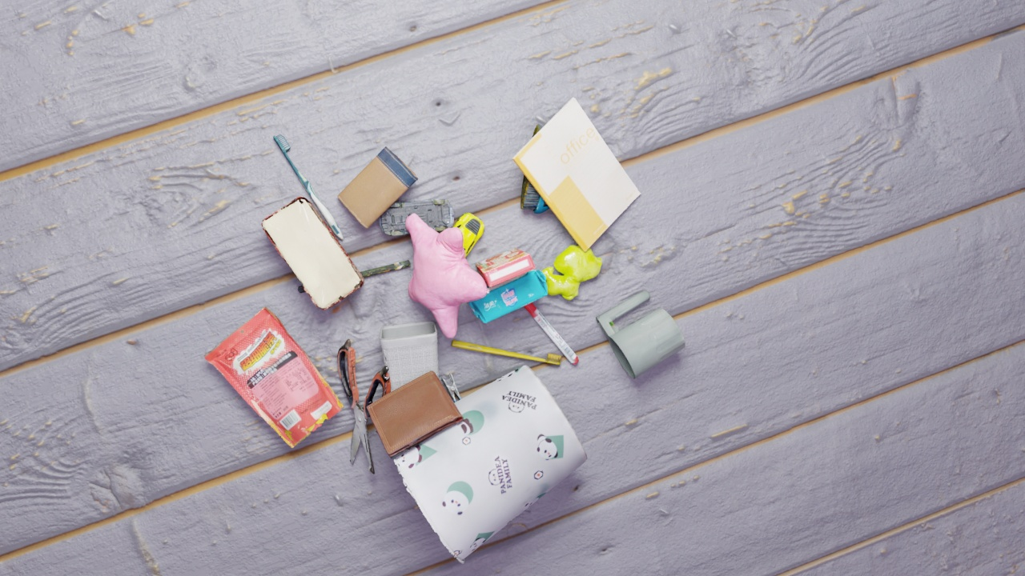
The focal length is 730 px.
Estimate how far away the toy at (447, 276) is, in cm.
113.8
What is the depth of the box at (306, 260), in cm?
114.0
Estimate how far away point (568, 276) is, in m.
1.220
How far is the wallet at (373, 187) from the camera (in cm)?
115.6
